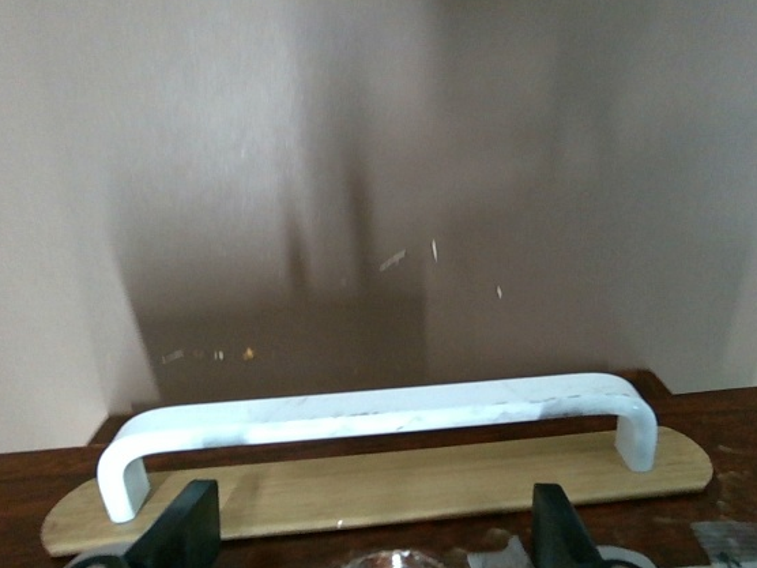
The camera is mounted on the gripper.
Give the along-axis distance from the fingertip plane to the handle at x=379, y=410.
That'd be 0.7 centimeters.
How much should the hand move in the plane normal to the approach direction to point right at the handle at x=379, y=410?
You'd move 0.1 centimeters right and 2.5 centimeters up.
